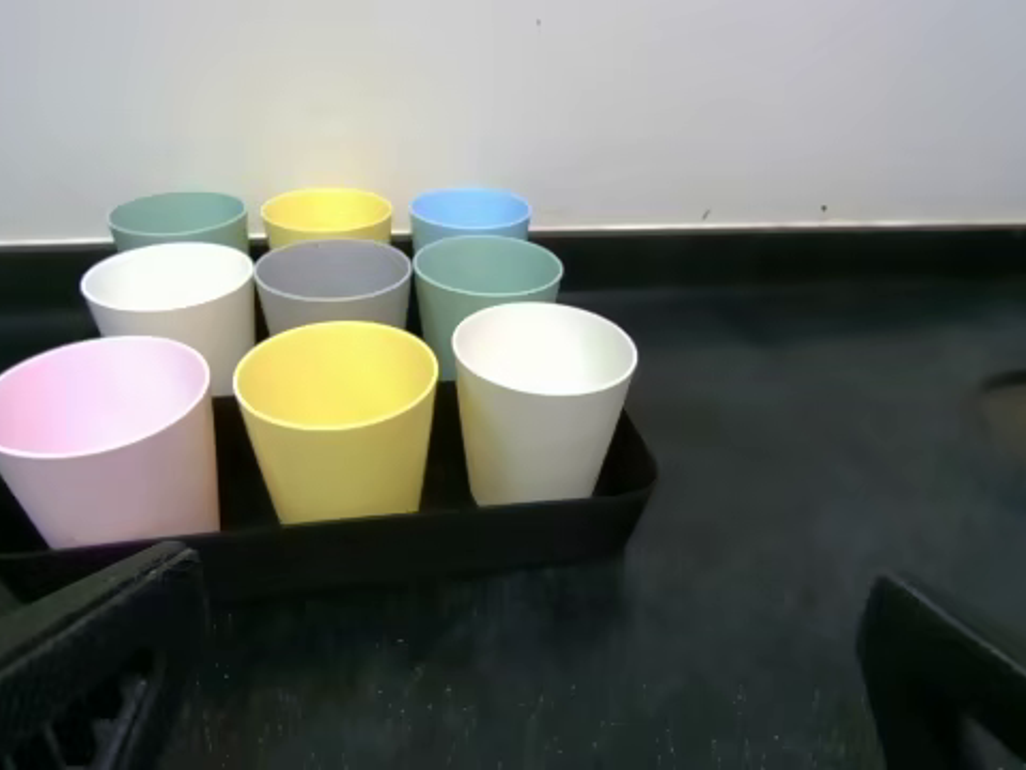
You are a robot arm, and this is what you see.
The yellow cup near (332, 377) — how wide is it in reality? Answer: 6.3cm
